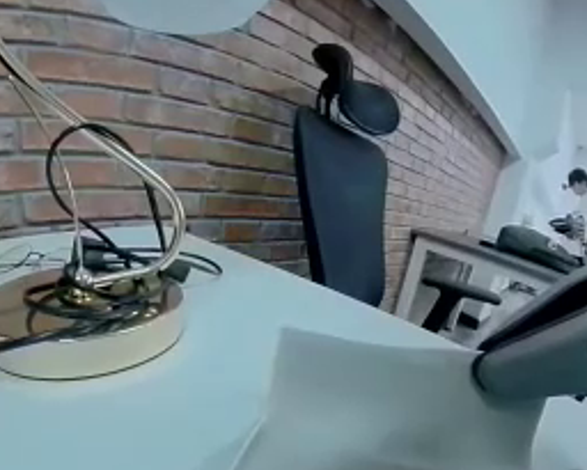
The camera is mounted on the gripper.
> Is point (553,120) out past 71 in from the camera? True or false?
True
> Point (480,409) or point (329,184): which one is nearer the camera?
Point (480,409)
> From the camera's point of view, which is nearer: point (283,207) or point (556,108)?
Point (283,207)
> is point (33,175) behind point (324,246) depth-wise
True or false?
False
